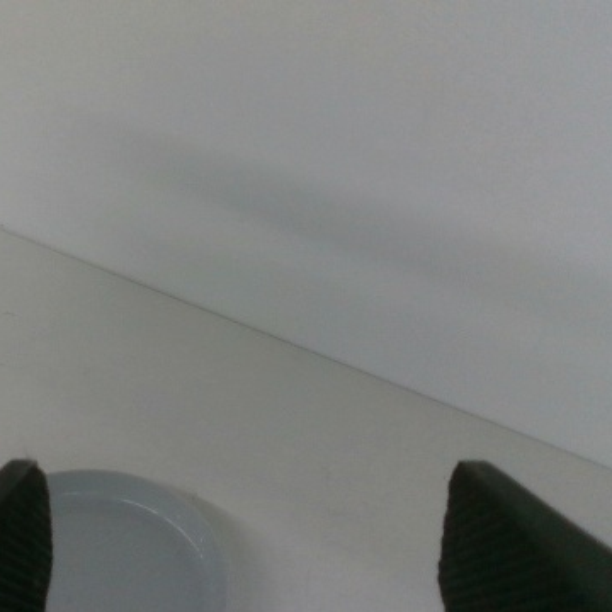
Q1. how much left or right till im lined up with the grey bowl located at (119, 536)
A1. Left by 2.8 inches.

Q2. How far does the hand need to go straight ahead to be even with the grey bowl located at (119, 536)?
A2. Approx. 13.3 inches.

